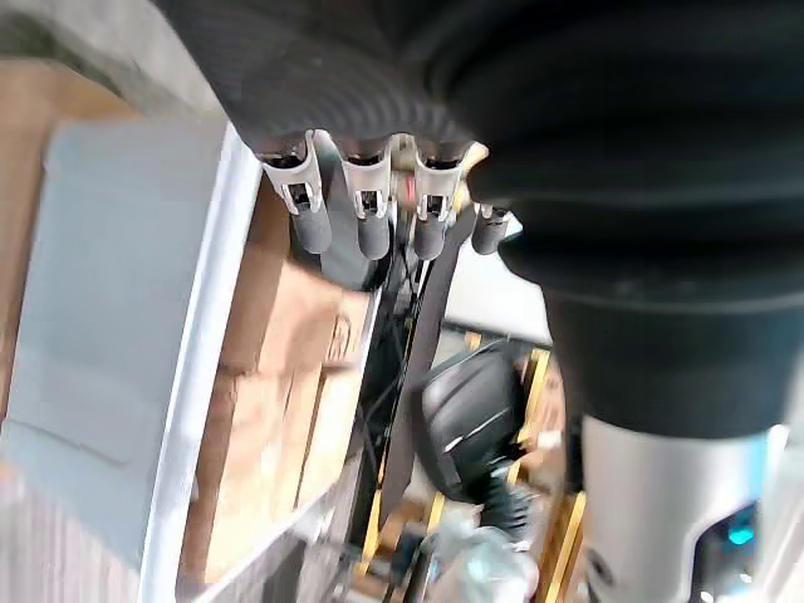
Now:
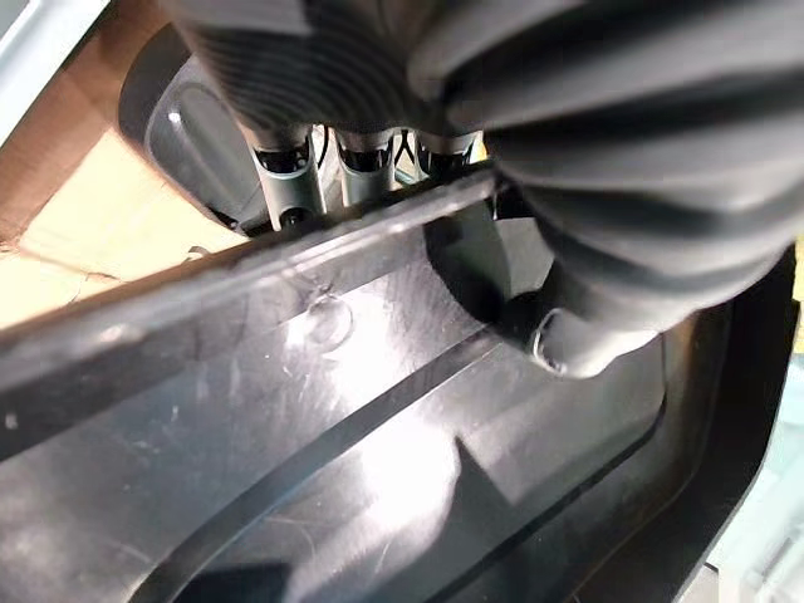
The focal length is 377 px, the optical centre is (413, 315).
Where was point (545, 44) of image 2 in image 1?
on the gripper
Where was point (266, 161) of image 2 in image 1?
on the gripper
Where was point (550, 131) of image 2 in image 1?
on the gripper
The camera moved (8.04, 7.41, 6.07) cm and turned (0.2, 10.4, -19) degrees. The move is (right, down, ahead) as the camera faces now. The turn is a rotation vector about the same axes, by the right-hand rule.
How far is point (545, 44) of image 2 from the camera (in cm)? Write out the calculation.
In image 1: it moves with the camera, so can't triangulate
Depth ≈ 4.2 cm
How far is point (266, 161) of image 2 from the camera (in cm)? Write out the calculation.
In image 1: it moves with the camera, so can't triangulate
Depth ≈ 8.8 cm
